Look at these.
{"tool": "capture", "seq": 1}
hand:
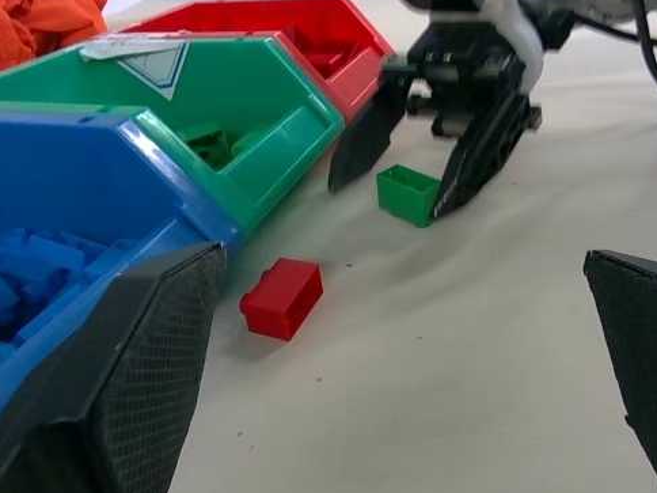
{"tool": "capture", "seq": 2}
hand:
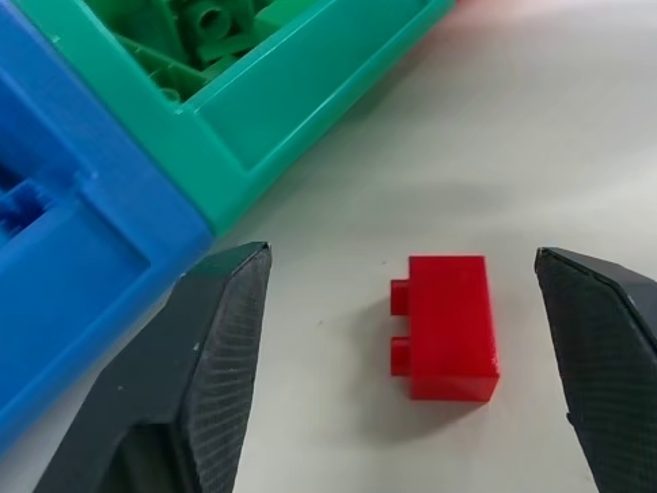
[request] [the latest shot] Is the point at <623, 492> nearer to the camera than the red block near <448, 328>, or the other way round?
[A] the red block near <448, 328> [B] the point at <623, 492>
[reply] B
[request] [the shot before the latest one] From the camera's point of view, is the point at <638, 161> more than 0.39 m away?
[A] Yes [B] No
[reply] B
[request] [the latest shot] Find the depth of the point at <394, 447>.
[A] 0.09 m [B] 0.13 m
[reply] B
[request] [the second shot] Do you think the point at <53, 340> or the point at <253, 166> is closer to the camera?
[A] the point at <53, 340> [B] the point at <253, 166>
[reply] A
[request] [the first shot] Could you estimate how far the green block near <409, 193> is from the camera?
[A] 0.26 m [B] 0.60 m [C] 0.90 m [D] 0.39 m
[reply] A
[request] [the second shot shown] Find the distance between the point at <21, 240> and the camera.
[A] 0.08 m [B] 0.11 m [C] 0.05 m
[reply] B
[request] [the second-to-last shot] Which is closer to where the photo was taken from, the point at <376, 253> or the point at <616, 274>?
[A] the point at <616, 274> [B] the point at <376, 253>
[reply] A
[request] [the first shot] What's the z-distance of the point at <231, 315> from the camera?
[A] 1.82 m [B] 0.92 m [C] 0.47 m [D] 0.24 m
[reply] D
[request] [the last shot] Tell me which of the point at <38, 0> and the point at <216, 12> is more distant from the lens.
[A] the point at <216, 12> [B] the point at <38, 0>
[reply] A
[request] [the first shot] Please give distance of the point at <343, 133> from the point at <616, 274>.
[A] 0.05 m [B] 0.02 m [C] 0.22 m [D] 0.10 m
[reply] C
